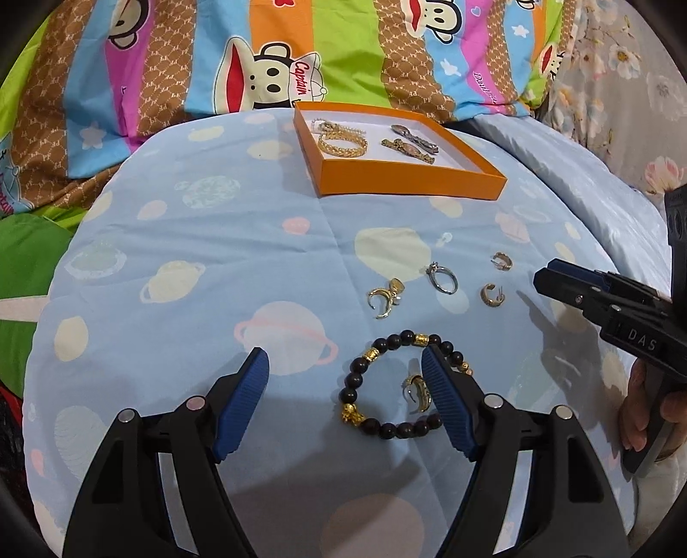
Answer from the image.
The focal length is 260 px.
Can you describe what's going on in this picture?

A gripper is held over a pale blue planet-patterned cloth with small pieces of jewelry scattered on it, near a shallow box holding more jewelry and a colorful cartoon-monkey fabric behind.

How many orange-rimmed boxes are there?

There is one orange-rimmed box.

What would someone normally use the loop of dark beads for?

Wearing around the wrist

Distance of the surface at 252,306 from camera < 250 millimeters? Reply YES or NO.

YES.

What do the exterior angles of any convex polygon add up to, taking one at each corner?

They always add up to 360 degrees.

